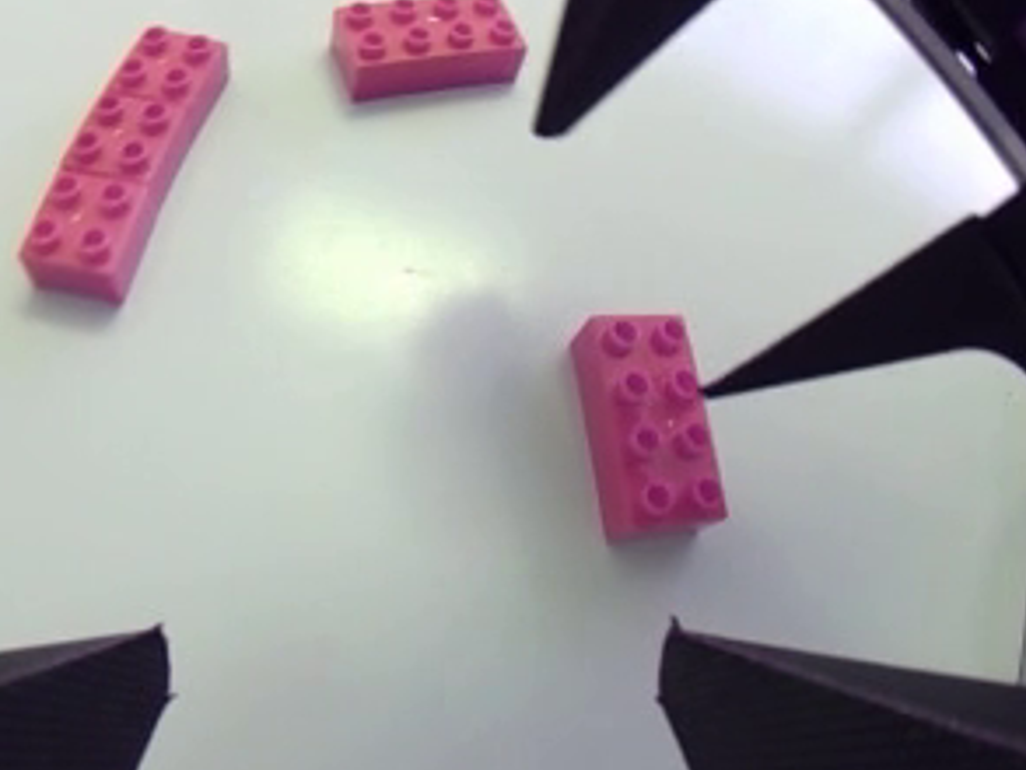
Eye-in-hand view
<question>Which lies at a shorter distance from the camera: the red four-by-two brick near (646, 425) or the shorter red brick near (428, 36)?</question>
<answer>the red four-by-two brick</answer>
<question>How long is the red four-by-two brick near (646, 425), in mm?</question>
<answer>62 millimetres</answer>
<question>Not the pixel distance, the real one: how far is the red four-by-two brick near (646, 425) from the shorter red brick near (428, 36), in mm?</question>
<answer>147 millimetres</answer>
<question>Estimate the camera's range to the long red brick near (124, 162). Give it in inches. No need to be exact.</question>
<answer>8 inches</answer>
